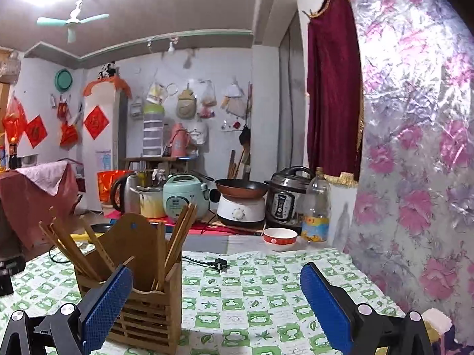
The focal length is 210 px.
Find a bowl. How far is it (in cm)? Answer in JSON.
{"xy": [278, 238], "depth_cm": 65.0}
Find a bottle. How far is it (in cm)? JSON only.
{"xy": [315, 223], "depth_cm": 67.5}
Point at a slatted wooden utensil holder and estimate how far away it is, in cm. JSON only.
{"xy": [149, 320], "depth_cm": 22.8}
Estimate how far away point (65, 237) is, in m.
0.201
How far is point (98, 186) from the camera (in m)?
1.945
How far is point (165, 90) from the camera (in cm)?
226.8
